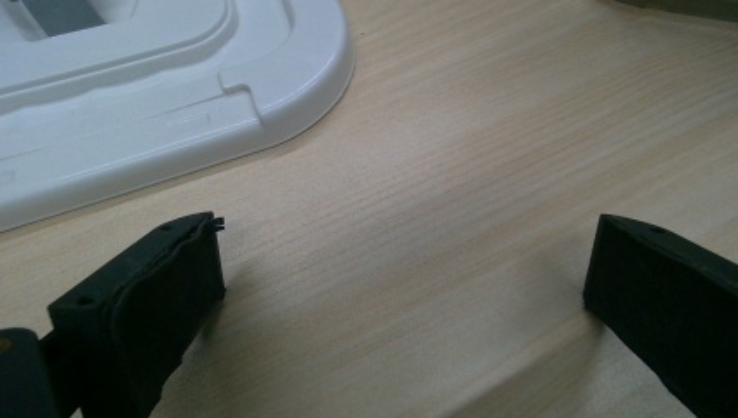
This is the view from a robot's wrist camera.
Work out how far the lid seen at (166, 96) is from the camera's viewpoint.
(a) 2.4 in
(b) 4.5 in
(b)
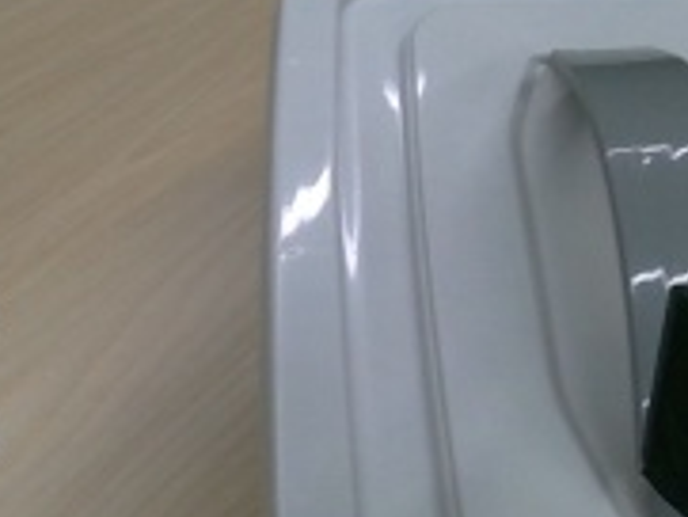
Work out how far the box lid seen at (423, 302) is from the camera's viewpoint.
(a) 7.8 in
(b) 16.7 in
(a)
